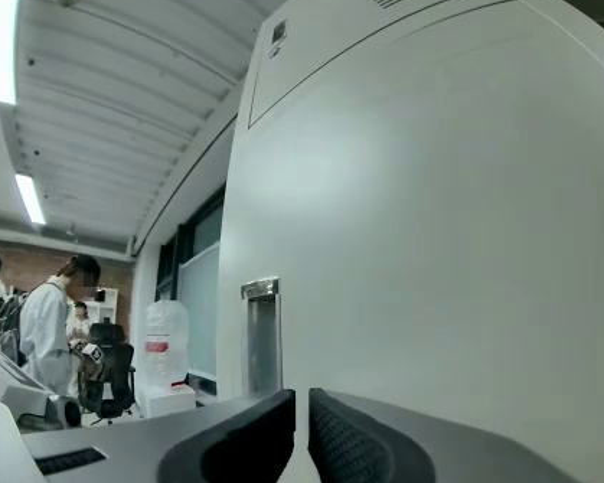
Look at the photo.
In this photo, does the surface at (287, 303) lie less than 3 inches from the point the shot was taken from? no
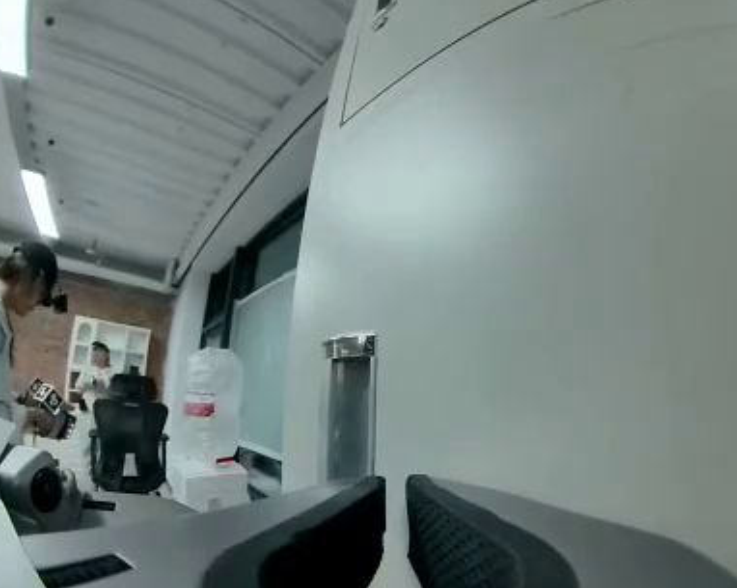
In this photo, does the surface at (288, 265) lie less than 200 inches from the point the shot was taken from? yes
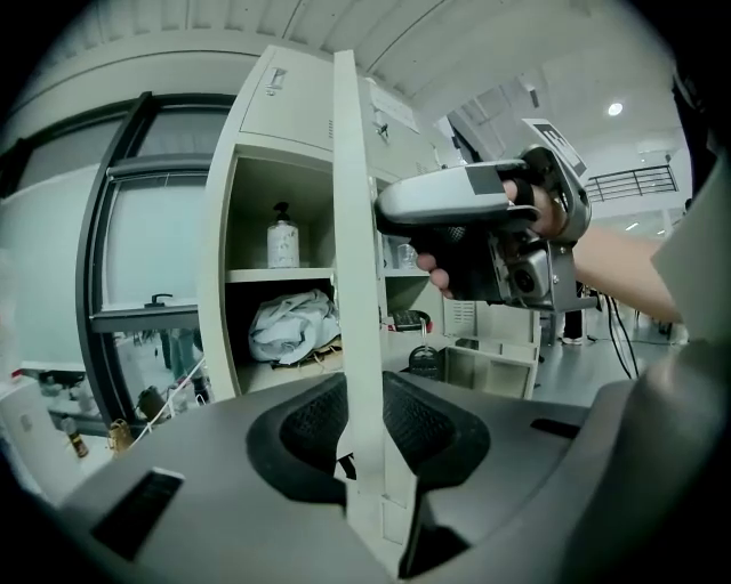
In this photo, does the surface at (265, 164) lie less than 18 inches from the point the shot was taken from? yes
